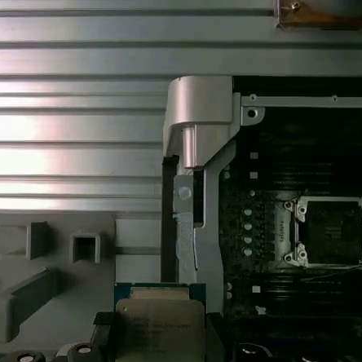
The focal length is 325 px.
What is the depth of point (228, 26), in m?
0.38
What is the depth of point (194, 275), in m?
0.20
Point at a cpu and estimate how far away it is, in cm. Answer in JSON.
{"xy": [158, 335], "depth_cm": 15.2}
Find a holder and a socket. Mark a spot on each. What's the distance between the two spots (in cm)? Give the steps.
Holder: pixel (4, 277), depth ≈ 35.8 cm
Socket: pixel (329, 232), depth ≈ 33.6 cm
Gap across the image ≈ 35.3 cm
Depth gap = 35.8 - 33.6 = 2.2 cm
Straight-line distance = √(gap across the image² + depth gap²) = √(35.3² + 2.2²) = 35.4 cm
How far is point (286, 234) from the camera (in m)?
0.34
